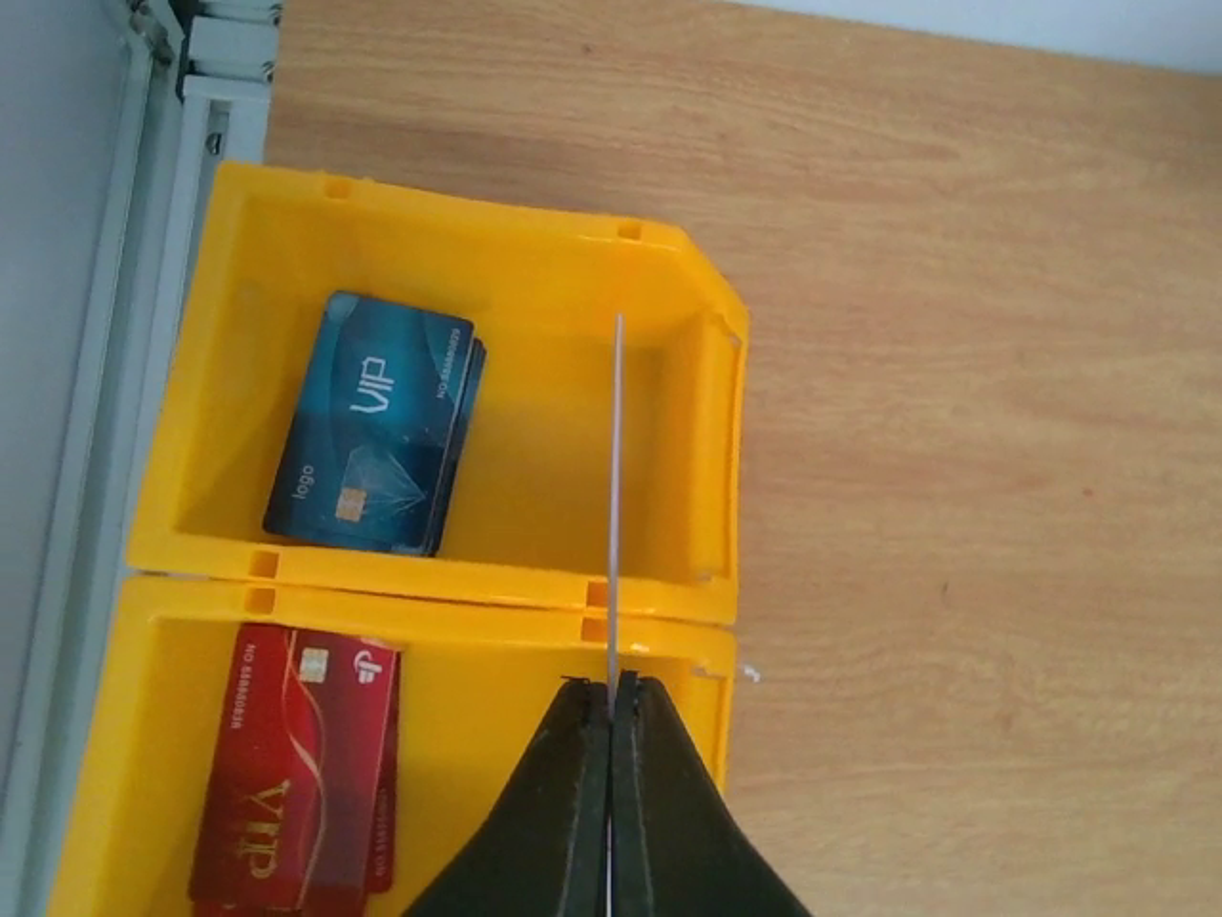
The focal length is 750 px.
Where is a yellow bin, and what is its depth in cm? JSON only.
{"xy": [541, 277], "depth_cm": 25.8}
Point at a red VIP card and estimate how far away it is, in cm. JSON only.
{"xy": [298, 782], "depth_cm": 24.7}
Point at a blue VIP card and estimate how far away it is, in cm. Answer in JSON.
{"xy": [358, 478], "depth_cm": 26.1}
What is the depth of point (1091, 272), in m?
0.36
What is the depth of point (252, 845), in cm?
24.1
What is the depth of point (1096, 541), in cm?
32.7
